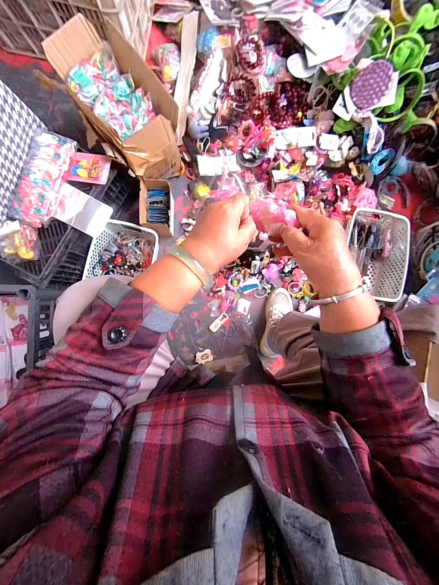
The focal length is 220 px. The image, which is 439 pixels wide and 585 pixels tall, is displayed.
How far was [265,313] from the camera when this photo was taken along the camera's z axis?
0.79m

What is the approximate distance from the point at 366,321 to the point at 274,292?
54.5cm

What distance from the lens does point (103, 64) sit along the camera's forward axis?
565 mm

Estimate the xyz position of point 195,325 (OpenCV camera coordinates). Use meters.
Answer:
(-0.087, 0.118, 0.785)

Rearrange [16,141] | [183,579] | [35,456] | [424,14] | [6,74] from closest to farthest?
[183,579] → [35,456] → [16,141] → [424,14] → [6,74]

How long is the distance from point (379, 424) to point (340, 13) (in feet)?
3.65

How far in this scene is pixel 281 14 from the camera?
655 mm

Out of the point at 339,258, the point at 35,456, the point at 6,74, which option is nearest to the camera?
the point at 35,456

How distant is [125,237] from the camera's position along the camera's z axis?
0.76m

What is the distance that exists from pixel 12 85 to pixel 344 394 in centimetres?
131.5

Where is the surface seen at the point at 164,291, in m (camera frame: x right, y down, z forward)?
(-0.064, -0.002, 0.254)

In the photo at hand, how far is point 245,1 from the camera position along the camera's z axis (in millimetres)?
692

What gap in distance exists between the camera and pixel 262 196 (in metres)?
0.72

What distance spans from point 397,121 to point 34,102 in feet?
4.21

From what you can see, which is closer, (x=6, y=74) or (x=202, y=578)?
(x=202, y=578)

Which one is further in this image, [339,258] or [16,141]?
[16,141]

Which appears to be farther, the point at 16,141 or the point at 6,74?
the point at 6,74

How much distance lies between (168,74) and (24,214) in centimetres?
68.2

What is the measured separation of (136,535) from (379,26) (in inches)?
47.68

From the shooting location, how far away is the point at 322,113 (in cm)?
73.8

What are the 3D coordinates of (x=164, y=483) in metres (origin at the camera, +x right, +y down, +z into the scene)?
(-0.045, 0.158, 0.180)

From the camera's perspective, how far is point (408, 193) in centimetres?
83.1

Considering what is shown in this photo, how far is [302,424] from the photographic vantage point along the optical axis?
22.8 centimetres
